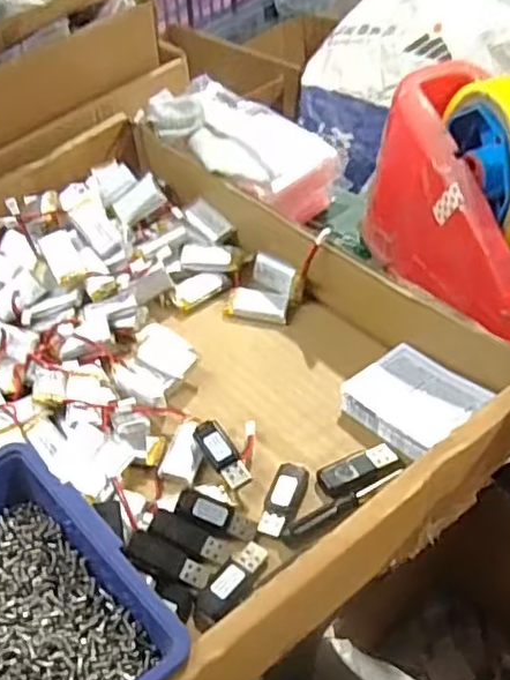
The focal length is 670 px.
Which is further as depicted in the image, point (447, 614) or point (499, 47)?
point (499, 47)

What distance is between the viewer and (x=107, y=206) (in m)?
0.507

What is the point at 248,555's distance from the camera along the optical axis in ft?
1.089

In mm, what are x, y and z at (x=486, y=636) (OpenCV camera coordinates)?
(331, 427, 944)

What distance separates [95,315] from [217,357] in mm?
86

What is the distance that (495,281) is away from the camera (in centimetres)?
38.9

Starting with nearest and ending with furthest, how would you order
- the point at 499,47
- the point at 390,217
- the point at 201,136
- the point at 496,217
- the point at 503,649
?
the point at 496,217 → the point at 390,217 → the point at 201,136 → the point at 503,649 → the point at 499,47

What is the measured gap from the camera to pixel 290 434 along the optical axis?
39.7 cm

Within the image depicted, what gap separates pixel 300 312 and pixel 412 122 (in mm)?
126

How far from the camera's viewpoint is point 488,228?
0.396 m

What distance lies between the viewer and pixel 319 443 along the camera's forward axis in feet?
1.283

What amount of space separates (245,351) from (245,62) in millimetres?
1001

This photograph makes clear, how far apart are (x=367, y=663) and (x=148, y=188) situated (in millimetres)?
500

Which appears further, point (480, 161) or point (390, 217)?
point (390, 217)

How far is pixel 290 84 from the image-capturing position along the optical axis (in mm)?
1289

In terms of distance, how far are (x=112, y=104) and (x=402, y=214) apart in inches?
10.20

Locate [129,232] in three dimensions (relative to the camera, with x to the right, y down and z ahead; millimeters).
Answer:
(-94, -76, 509)

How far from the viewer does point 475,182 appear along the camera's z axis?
0.406 m

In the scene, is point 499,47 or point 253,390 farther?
point 499,47

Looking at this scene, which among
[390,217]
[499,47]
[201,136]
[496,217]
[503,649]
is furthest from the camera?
[499,47]

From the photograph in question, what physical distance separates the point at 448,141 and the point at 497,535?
64.2 centimetres

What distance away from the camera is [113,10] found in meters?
0.561

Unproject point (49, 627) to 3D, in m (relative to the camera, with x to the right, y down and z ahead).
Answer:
(-0.096, 0.133, 0.285)
